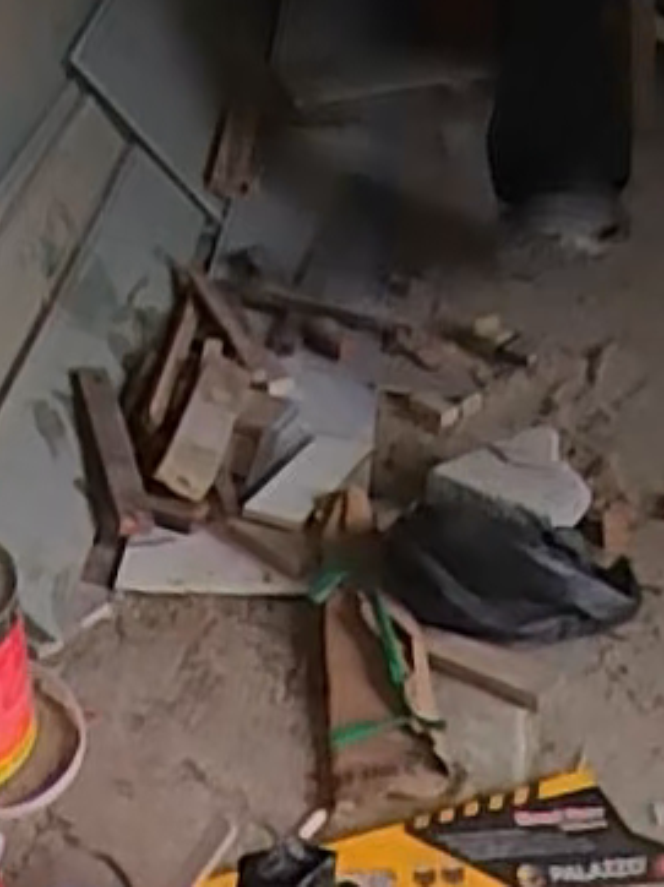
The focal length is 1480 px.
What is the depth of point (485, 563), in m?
1.202
